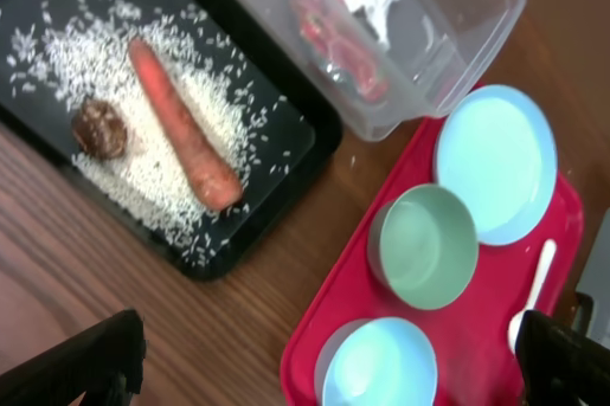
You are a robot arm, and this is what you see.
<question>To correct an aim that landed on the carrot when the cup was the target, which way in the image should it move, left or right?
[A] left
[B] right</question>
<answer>B</answer>
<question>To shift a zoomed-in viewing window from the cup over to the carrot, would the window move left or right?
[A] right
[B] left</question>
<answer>B</answer>
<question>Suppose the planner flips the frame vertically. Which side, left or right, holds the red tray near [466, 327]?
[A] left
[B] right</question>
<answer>B</answer>
